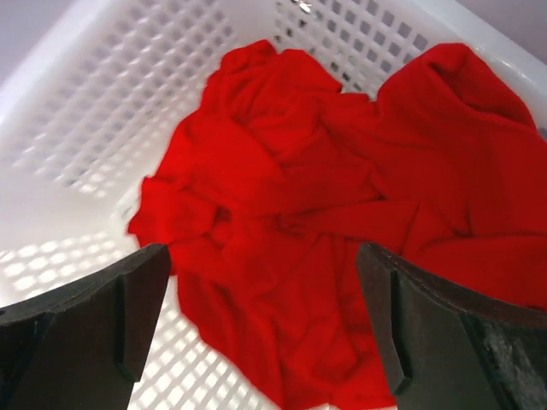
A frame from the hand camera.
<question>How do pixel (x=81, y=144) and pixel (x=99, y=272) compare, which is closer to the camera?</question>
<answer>pixel (x=99, y=272)</answer>
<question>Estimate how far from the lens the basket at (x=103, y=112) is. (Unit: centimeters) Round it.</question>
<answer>~23 cm</answer>
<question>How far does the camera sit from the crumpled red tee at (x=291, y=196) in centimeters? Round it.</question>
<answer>~23 cm</answer>
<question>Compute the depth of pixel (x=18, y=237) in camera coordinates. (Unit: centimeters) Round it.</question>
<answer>~20 cm</answer>
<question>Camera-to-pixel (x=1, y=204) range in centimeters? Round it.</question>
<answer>~20 cm</answer>
